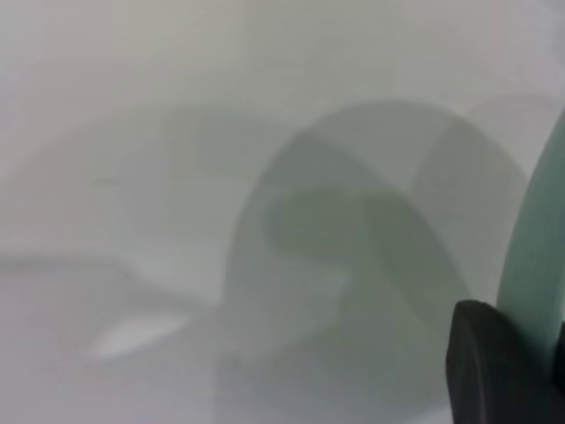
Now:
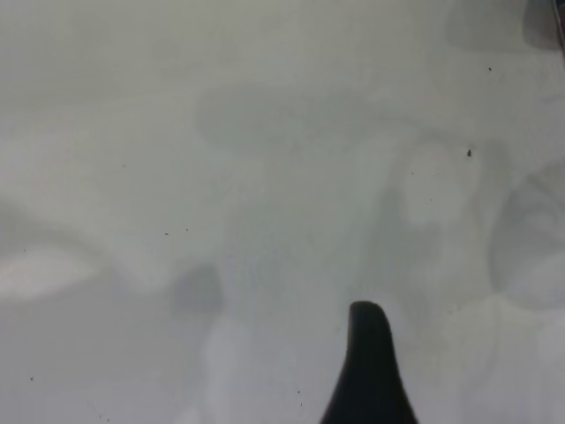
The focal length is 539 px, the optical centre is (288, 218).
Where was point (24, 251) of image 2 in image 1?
[102, 381]
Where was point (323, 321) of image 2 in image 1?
out of view
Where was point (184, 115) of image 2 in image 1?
[289, 234]
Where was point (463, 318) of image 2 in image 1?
out of view
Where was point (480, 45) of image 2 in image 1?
out of view
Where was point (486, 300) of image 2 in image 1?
out of view
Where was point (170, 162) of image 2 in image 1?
[270, 285]
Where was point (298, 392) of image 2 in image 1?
out of view
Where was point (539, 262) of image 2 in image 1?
out of view
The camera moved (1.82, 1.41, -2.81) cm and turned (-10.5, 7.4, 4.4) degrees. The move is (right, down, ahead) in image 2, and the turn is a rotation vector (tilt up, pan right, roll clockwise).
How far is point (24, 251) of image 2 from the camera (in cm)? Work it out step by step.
Match in image 1: (102, 381)
Lens distortion: small
Corrected for the turn = (102, 381) rotated by (10.5, -7.4, -4.4) degrees = (39, 300)
Shift in y = 300 - 251 = 49 px
Pixels from centre = 300 - 218 = 82 px
Depth = (focal length × move down - pixels from centre × move ahead) / shift = (539 × 1.41 - 82 × (-2.81)) / 49 = (759.99 - (-230.42)) / 49 = 990.41 / 49 = 20.2 cm
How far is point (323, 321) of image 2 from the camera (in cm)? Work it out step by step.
Match in image 1: out of view, so can't triangulate
Depth by eye ≈ 28.3 cm
